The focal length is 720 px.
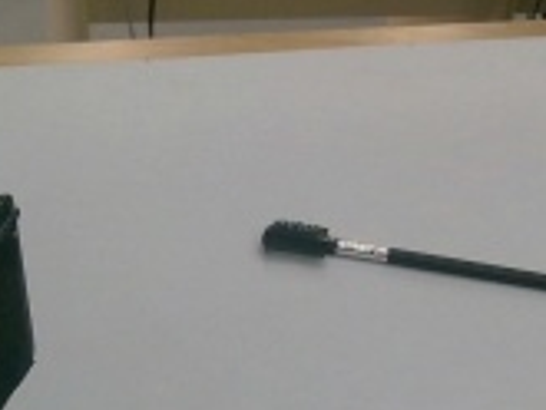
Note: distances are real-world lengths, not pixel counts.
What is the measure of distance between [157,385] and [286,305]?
58mm

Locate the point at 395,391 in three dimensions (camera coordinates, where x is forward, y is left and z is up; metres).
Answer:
(0.226, -0.039, -0.059)

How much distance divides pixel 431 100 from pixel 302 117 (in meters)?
0.093

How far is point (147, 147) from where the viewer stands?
13.95 inches

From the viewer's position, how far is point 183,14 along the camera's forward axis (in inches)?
67.38

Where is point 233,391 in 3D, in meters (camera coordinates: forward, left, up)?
(0.222, 0.012, -0.058)

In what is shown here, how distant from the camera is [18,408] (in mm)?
210

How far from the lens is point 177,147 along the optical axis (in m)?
0.357

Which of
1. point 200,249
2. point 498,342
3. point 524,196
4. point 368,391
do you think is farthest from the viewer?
point 524,196

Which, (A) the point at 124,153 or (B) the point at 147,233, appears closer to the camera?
(B) the point at 147,233

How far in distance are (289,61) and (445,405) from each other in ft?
0.997

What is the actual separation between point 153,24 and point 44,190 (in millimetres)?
1447

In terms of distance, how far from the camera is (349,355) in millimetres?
240

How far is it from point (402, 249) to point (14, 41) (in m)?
2.428

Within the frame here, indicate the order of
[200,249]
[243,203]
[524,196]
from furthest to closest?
[524,196]
[243,203]
[200,249]

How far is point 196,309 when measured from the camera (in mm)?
254

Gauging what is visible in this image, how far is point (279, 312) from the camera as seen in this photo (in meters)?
0.256

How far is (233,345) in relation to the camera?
24.0 centimetres

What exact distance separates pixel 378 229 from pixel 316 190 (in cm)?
3.9

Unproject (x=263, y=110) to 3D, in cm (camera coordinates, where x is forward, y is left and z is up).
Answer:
(40.6, 0.5, 5.3)

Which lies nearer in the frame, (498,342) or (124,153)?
(498,342)

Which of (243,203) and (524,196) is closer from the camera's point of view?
(243,203)

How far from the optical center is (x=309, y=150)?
367mm
